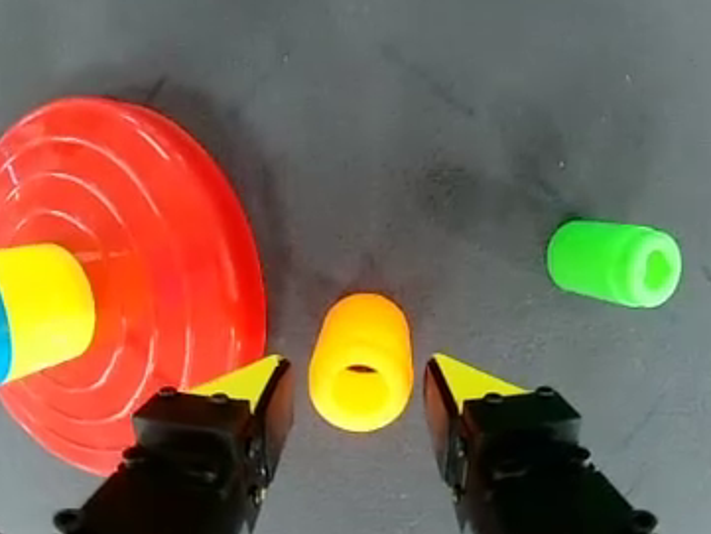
- How far is the surface at (144, 150) from me, looking through this camera? (in cm)
- 13.0 centimetres
- The surface at (503, 144) from the surface at (473, 142), distance? (in cm)
- 1.2 centimetres
- Looking at this photo, what's the depth of the surface at (87, 205)? (in cm)
- 13.1 centimetres
